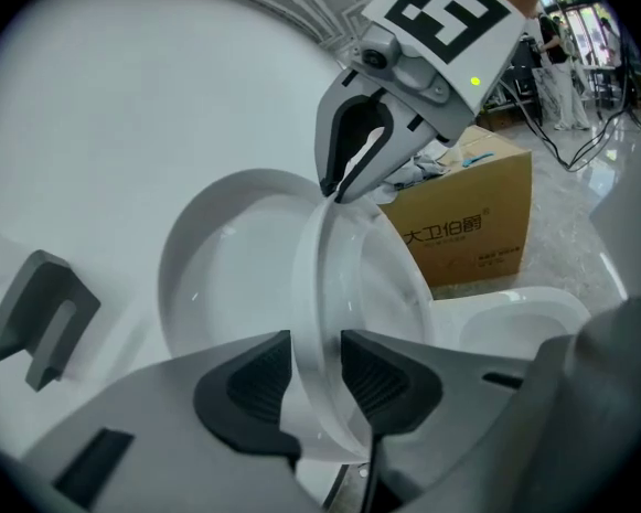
Prompt: Of the surface at (x=216, y=384) and the surface at (x=463, y=234), is the latter farther from the camera?
Response: Yep.

Prompt: Answer this for the image: the surface at (x=179, y=259) closer to the camera than the surface at (x=378, y=125)?
Response: Yep.

Prompt: Work out how far the surface at (x=259, y=359) is from the camera's viewpoint. I need it in cm. Number only.
Response: 6.3

Prompt: What's the camera's distance to the surface at (x=462, y=299) (cm)? Number only.
Response: 37.2

Prompt: Compute the depth of the surface at (x=426, y=237) in camera coordinates. I need it in cm. Number only.
Response: 66.2

Prompt: How far do you reckon the surface at (x=426, y=237) is from the surface at (x=179, y=259) (cm)? Number only.
Response: 80.5

Prompt: Compute the norm of the vector from the surface at (x=462, y=299) to the surface at (x=259, y=359). I need it in cm. Number only.
Response: 52.3

Prompt: Measure the straight-line distance from the surface at (x=378, y=125) to the surface at (x=463, y=234). I need it in cm. Number only.
Response: 69.1

